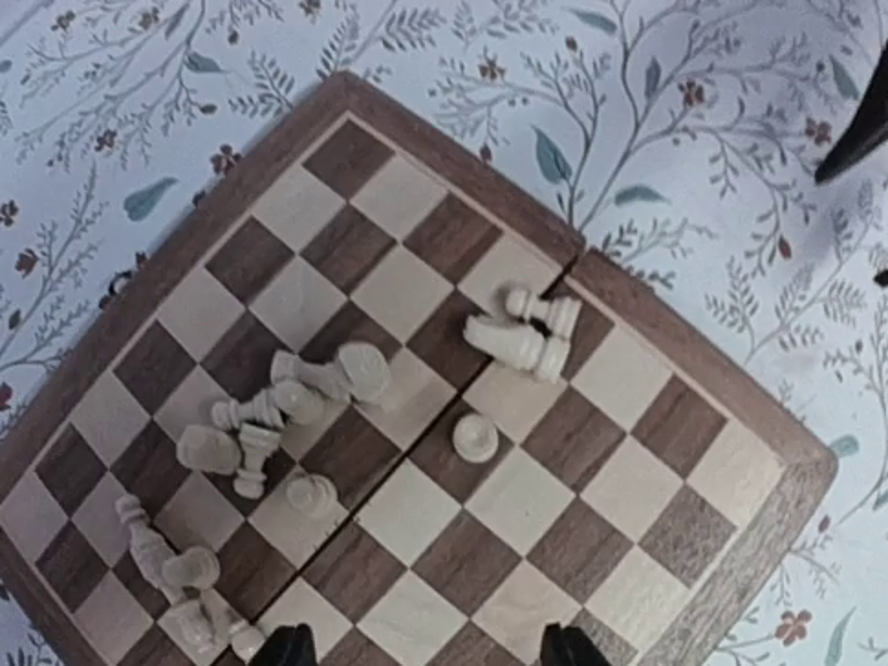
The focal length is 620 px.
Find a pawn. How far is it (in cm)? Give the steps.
Pixel: (524, 306)
Endpoints: (506, 302), (577, 320)
Size in pixels = √((577 - 506)² + (320 - 302)²) = 73 px
Physical size ≈ 2.7 cm
Depth = focal length · physical size / size in pixels = 620 · 2.7 / 73 = 22.9 cm
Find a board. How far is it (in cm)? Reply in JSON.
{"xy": [649, 485], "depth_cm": 22.2}
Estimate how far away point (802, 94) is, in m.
0.285
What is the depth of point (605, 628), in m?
0.210
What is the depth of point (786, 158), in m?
0.276
